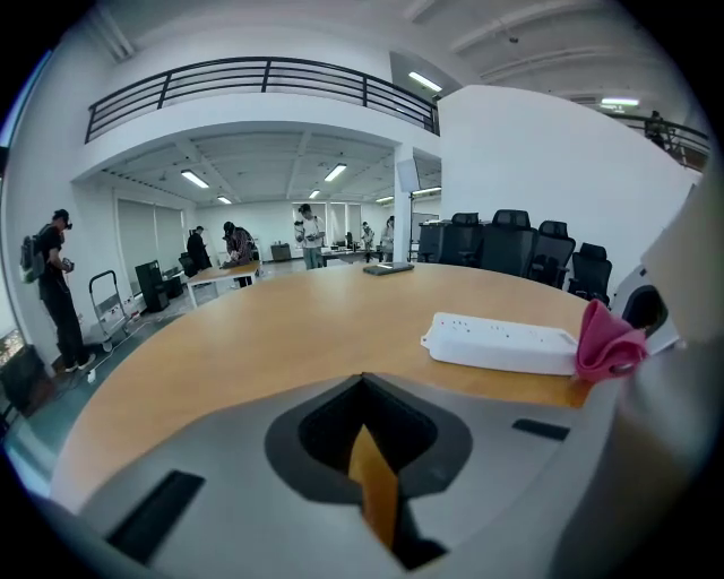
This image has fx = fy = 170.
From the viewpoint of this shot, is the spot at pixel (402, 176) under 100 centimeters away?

No.

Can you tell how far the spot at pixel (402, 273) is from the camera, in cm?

50.5 centimeters.

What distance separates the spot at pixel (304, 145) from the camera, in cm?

242.3 centimeters.

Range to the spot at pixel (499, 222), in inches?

50.7 inches.

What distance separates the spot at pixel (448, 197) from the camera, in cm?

282.7 centimeters.

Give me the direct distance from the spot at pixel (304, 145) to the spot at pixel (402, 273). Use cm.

335.9 centimeters.

